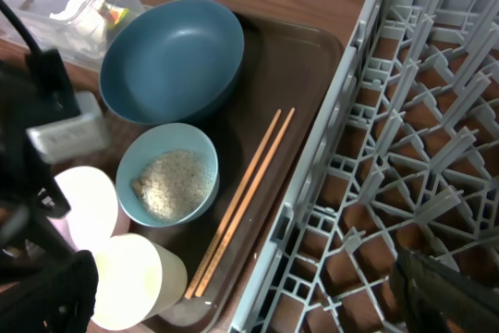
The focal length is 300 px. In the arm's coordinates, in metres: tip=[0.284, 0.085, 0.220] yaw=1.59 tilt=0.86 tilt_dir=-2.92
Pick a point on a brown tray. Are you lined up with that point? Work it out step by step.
Brown tray: at (292, 52)
Going straight down, the gripper lands at: (292, 289)
Gap right in the picture ≈ 0.020 m
Gap up in the picture ≈ 0.297 m
Picture right, in the arm's axes = (cos(yaw), sin(yaw)) = (cos(1.59), sin(1.59)) = (-0.019, 1.000)
Picture up, in the arm's axes = (-sin(yaw), cos(yaw)) = (-1.000, -0.019)
Move = gap right * picture right + gap up * picture up = 0.020 * (-0.019, 1.000) + 0.297 * (-1.000, -0.019) = (-0.297, 0.014) m
New position = tip + move = (0.284, 0.085) + (-0.297, 0.014) = (-0.013, 0.099) m
Length of the move = sqrt((-0.297)^2 + 0.014^2) = 0.297 m
Lined up (within 0.02 m)? 0.297 >= 0.02, so no
